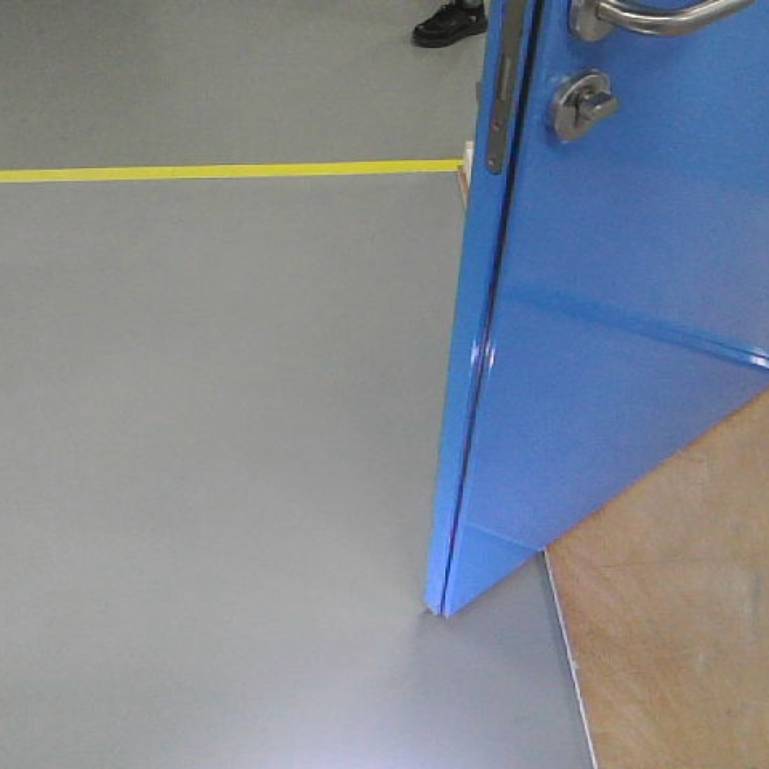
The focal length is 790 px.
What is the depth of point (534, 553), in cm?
138.5
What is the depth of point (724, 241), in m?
1.00
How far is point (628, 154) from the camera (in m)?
0.73
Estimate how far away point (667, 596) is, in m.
1.34
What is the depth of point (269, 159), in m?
2.18
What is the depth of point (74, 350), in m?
1.76
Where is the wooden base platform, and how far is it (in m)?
(729, 611), 1.320 m
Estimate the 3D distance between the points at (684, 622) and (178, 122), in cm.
190.0
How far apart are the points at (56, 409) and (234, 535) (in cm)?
51.6
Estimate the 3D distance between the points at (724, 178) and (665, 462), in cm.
75.8
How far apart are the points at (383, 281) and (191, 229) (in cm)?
54.5
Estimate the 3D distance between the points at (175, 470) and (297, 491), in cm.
24.3
